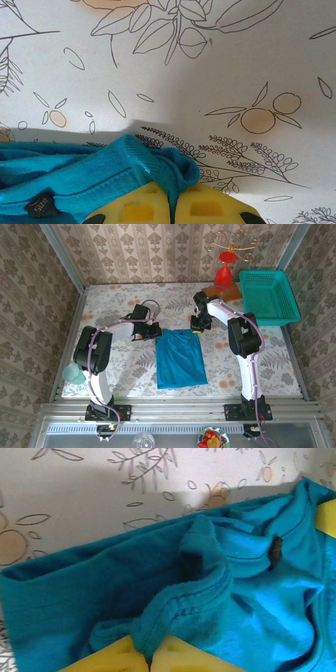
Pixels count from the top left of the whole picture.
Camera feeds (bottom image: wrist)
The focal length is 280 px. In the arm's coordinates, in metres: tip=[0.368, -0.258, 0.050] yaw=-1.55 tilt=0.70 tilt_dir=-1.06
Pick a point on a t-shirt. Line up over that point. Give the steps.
T-shirt: at (200, 591)
Where the gripper would land: (121, 630)
Gap right in the image ≈ 0.017 m
Gap up in the image ≈ 0.019 m
Image right, in the arm's axes = (cos(yaw), sin(yaw)) = (cos(-1.55), sin(-1.55)) = (0.021, -1.000)
Image up, in the arm's axes = (-sin(yaw), cos(yaw)) = (1.000, 0.021)
Move = gap right × image right + gap up × image up = 0.017 × (0.021, -1.000) + 0.019 × (1.000, 0.021) = (0.019, -0.017) m
New position = tip + move = (0.368, -0.258) + (0.019, -0.017) = (0.387, -0.275) m
Distance to move = √(0.019² + (-0.017)²) = 0.025 m
Lined up before the move (within 0.02 m)? 0.025 ≥ 0.02, so no
